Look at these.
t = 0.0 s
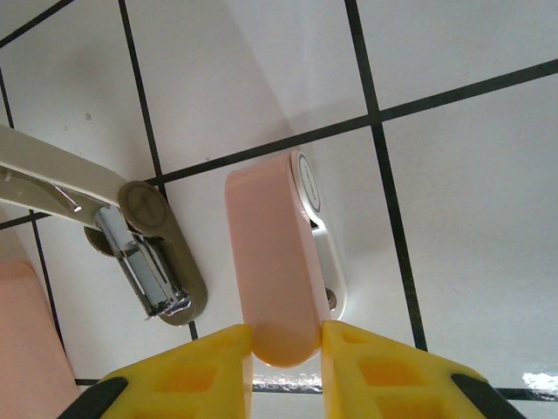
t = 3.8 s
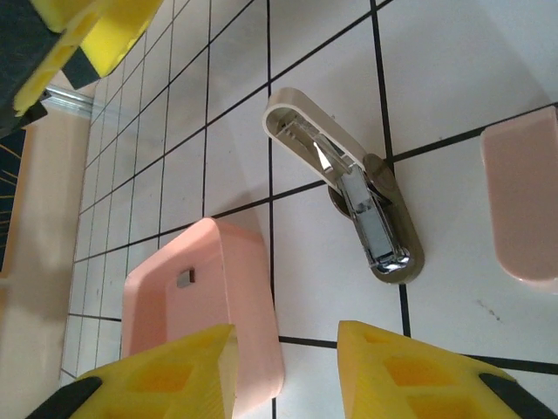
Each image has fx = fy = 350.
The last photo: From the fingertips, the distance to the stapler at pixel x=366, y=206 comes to 100 millimetres.
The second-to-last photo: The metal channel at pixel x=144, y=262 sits 81 millimetres from the gripper's fingertips.
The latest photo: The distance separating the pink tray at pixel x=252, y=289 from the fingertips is 138 millimetres.
